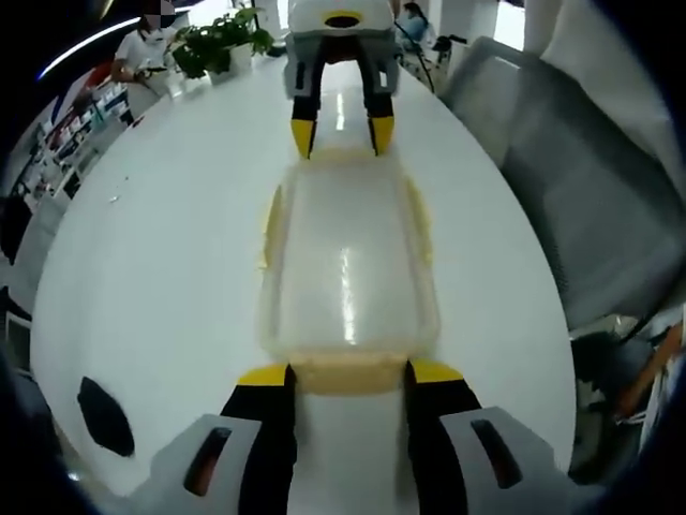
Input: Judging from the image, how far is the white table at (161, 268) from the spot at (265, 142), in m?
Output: 0.191 m.
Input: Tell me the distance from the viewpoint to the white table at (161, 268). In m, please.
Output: 0.160 m.
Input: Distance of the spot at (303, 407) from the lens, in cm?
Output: 11.2 cm.
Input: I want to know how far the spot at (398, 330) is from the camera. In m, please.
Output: 0.134 m.
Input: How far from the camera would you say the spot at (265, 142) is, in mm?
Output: 246 mm.
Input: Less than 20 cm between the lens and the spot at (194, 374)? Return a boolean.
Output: True
